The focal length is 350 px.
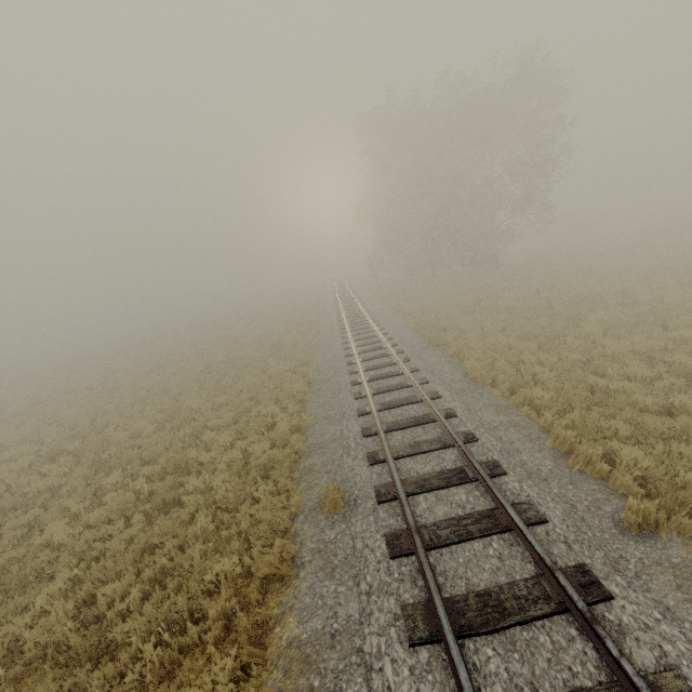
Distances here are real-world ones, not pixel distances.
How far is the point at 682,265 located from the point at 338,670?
2643 cm

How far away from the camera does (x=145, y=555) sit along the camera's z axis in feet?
23.4

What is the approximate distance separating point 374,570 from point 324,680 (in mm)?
1429

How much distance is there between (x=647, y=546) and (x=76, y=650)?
333 inches

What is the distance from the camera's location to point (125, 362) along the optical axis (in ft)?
95.0

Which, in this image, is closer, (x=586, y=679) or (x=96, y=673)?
(x=586, y=679)

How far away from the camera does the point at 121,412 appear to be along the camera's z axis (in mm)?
15953

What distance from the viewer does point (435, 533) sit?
550 centimetres

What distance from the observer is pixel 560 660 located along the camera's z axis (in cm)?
368

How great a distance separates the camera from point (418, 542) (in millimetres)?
5203

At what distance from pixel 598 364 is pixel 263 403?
1093cm

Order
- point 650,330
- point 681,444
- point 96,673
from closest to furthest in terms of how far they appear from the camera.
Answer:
point 96,673
point 681,444
point 650,330

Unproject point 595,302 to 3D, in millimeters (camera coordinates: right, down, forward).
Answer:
(12020, -2112, 16688)

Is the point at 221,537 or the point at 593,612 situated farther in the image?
the point at 221,537

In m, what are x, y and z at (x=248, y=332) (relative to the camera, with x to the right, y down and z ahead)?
(-8.61, -1.19, 30.44)

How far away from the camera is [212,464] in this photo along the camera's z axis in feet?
32.2

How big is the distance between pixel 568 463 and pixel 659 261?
24557 millimetres

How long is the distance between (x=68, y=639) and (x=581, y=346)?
1511cm

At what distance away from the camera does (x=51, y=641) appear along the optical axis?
17.4ft

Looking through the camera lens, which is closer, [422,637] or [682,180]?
[422,637]

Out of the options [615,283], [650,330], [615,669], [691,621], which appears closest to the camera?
[615,669]

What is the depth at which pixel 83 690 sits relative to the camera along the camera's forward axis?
4.86 meters

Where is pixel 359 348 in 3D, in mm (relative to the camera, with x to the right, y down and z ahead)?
(658, 132, 16844)
